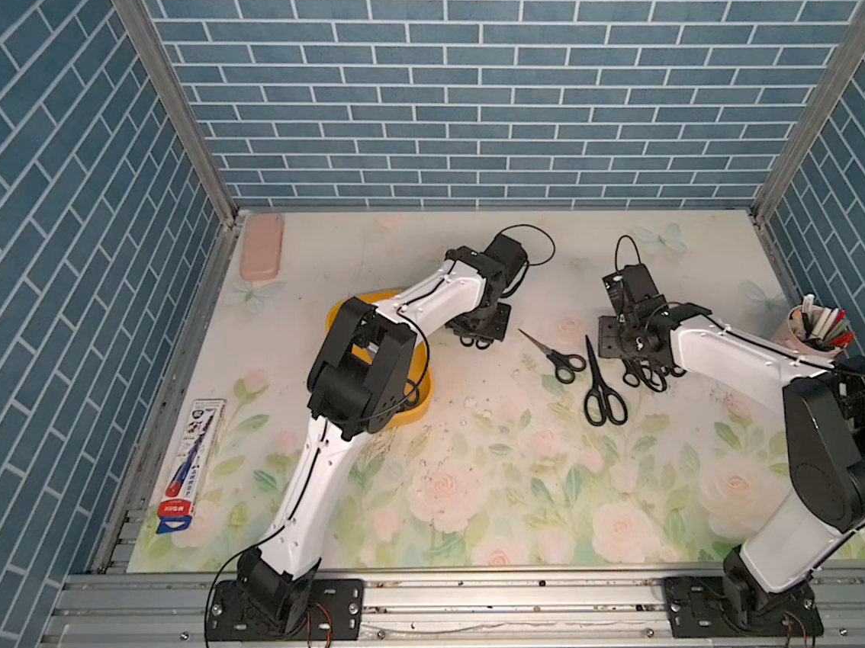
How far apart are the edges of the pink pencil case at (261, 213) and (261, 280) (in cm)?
16.9
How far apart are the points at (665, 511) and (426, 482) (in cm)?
36.3
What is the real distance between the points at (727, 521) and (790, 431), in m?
0.422
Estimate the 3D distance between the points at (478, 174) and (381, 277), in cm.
30.0
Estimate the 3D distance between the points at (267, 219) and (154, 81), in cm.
33.7
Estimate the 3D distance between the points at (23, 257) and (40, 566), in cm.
39.9
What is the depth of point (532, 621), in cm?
74.5
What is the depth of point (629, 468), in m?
0.881
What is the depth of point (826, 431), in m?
0.477
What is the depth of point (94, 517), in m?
0.836
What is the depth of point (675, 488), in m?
0.862
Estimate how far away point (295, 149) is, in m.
1.144
